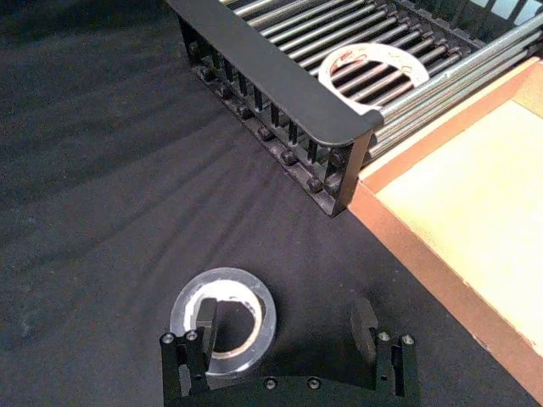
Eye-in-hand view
(1) Estimate how far from the lens the silver tape at 222,281 is.
(1) 131 millimetres
(2) 196 millimetres
(3) 293 millimetres
Solution: (2) 196 millimetres
(2) What is the Euclidean distance between point 177,115 and the silver tape at 222,281?
(1) 175 millimetres
(2) 1798 millimetres
(3) 827 millimetres
(4) 381 millimetres
Solution: (1) 175 millimetres
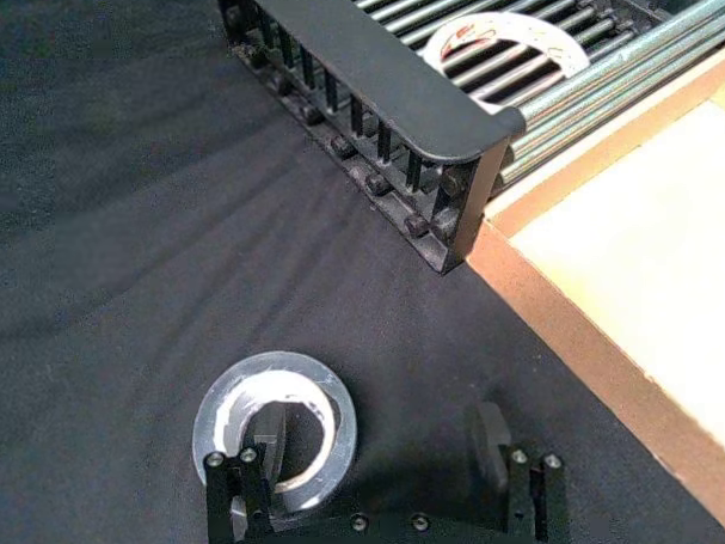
(3) Estimate how far from the lens the silver tape at 219,419 is.
(1) 108 millimetres
(2) 174 millimetres
(3) 278 millimetres
Solution: (2) 174 millimetres
(4) What is the Euclidean distance between the brown box at 644,255 and point 573,120?
(1) 44 millimetres
(2) 79 millimetres
Solution: (2) 79 millimetres
